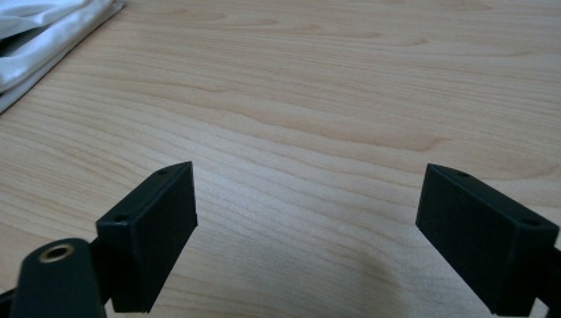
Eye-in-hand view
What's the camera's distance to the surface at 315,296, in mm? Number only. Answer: 109
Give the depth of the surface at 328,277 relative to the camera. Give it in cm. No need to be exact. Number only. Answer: 11
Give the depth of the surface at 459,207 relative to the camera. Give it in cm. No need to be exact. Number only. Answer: 8
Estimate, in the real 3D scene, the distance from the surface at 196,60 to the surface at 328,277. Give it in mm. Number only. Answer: 177
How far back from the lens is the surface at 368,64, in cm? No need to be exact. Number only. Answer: 20
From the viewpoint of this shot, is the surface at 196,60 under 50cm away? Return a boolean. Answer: true
